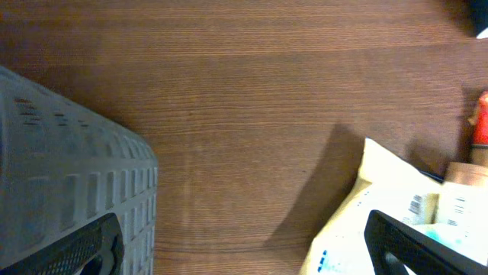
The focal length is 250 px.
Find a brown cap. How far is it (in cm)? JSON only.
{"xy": [467, 174], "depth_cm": 29.2}
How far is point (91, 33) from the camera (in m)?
0.355
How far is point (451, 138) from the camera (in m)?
0.340
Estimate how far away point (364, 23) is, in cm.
35.2
